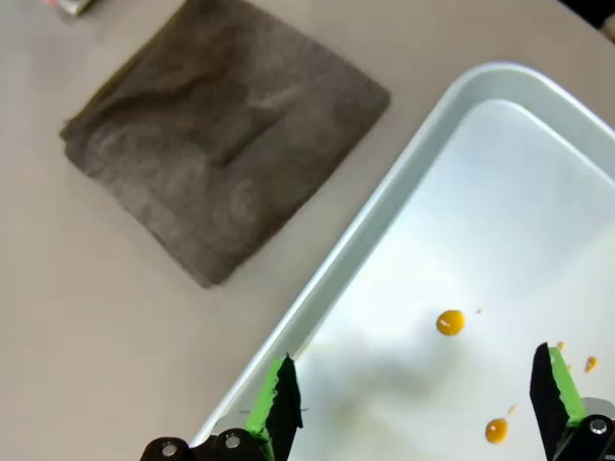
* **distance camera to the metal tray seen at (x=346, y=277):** 0.240 metres
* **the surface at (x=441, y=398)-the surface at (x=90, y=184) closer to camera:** the surface at (x=441, y=398)
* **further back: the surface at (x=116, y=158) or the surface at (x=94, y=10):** the surface at (x=94, y=10)
